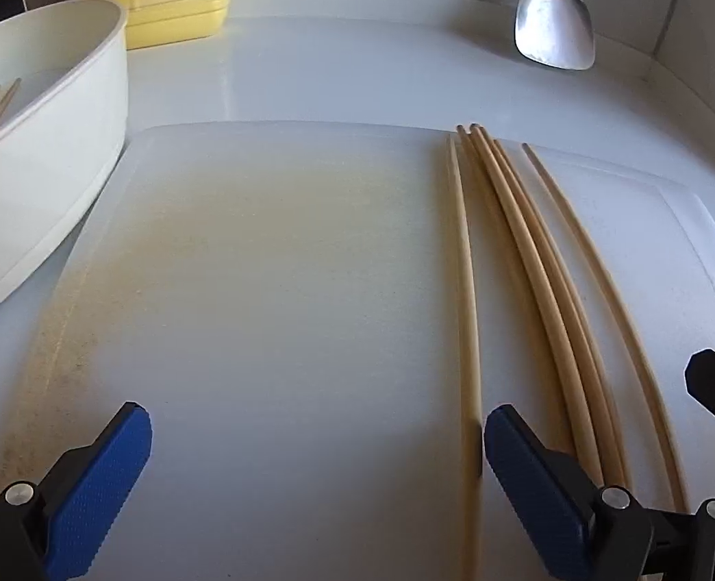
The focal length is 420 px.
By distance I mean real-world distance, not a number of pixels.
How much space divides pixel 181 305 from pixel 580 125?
0.310 metres

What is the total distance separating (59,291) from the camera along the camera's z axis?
137 mm

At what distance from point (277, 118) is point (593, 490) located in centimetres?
23.5

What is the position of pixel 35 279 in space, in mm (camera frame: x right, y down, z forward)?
(-143, -5, 148)

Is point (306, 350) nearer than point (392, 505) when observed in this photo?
No

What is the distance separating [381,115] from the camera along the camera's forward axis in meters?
0.243

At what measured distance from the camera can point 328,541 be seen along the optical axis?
0.101m

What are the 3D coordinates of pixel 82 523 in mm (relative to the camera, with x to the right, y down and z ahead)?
(-53, 46, 60)

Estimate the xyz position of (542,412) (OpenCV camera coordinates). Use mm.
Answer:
(64, 41, 130)

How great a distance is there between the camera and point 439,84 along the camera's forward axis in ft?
0.929

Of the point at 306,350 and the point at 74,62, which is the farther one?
the point at 74,62

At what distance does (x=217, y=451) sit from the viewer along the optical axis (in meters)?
0.112

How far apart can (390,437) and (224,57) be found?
0.306 metres

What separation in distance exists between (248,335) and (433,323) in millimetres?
64

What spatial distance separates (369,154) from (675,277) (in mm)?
180

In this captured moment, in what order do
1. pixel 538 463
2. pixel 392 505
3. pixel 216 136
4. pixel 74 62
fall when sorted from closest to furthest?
1. pixel 538 463
2. pixel 392 505
3. pixel 216 136
4. pixel 74 62

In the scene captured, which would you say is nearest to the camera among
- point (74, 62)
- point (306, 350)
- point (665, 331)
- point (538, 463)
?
point (538, 463)

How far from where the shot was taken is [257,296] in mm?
146

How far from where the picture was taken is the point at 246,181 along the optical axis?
0.598 ft

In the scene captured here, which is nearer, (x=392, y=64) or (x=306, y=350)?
(x=306, y=350)

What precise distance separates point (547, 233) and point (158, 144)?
0.654 ft

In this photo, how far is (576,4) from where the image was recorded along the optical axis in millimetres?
303

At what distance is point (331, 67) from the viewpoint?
11.20 inches
